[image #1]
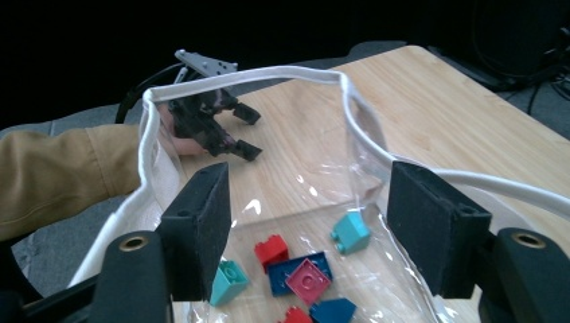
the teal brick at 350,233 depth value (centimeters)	31.1
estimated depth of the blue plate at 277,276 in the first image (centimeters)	30.1
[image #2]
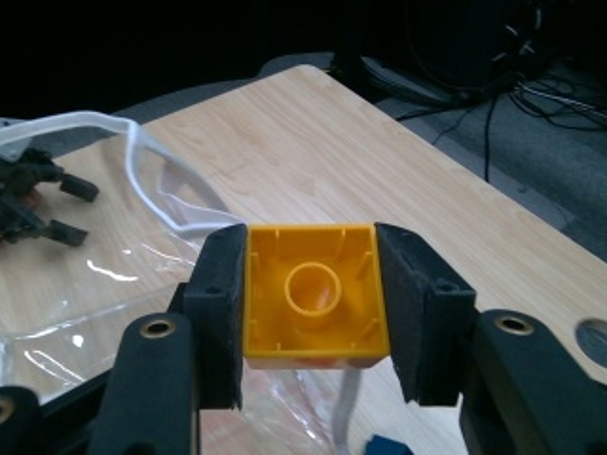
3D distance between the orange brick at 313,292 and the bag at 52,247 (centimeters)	42.3
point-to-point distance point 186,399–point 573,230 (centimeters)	150.9
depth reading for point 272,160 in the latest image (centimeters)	52.4
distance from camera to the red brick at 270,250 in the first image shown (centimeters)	30.1
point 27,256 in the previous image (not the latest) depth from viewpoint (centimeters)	104.2
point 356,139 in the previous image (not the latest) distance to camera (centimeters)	17.8
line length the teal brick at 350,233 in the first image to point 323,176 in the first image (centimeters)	10.4
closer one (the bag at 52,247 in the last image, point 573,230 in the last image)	bag at 52,247 in the last image
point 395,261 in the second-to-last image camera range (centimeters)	31.4
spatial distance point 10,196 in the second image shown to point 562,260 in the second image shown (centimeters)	55.4
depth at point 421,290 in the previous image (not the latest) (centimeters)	29.4
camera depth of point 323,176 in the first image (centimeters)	39.6
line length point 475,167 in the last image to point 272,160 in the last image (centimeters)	115.0
